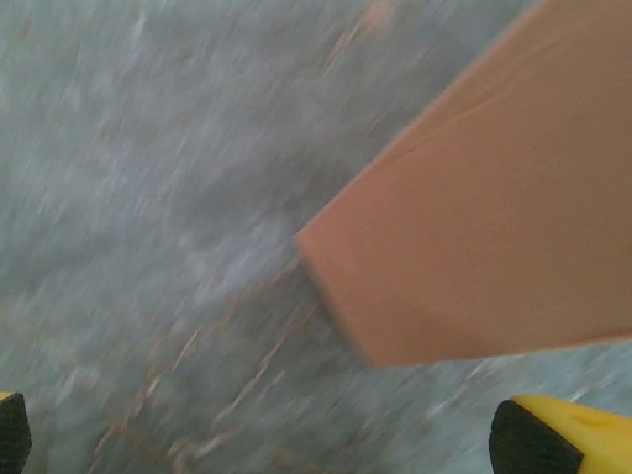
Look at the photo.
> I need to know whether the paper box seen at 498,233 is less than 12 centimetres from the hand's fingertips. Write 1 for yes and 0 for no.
1
